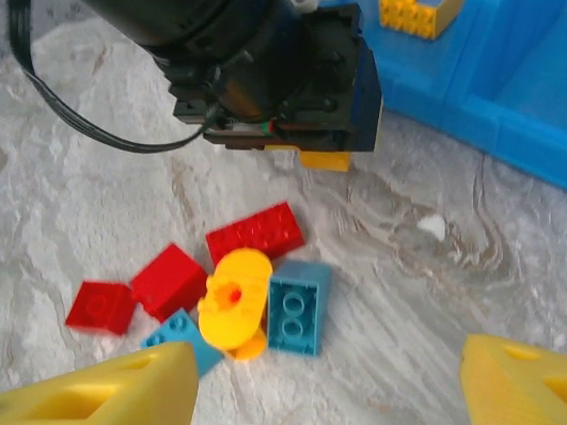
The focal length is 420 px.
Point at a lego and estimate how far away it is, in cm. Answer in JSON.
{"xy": [301, 284], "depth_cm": 25.5}
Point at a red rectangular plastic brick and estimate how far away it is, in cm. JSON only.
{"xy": [272, 232], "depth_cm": 29.2}
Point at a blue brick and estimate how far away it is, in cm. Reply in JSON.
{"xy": [177, 328], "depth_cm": 24.8}
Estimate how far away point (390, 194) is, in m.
0.320
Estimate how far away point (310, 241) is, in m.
0.306
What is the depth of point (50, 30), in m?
0.516
